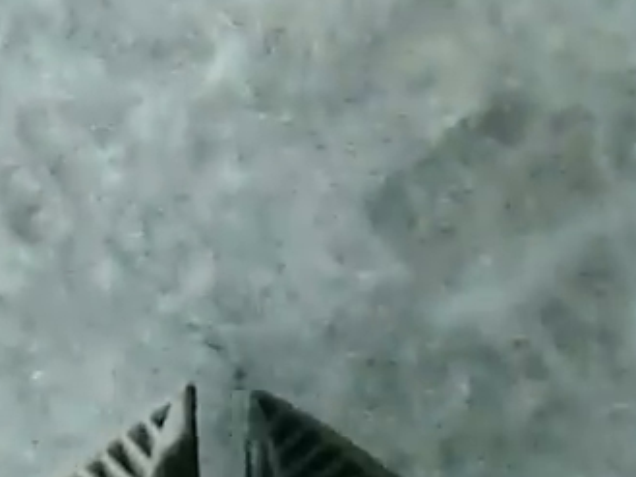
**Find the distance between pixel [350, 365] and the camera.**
14.6 centimetres

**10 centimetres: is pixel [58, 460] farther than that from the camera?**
Yes

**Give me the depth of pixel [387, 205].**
15.5 centimetres

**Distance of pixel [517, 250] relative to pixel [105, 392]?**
7.4 centimetres

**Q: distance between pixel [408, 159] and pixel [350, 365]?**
3.9 centimetres

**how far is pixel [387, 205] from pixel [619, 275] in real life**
4.1 centimetres

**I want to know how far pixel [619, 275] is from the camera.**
15.1 centimetres

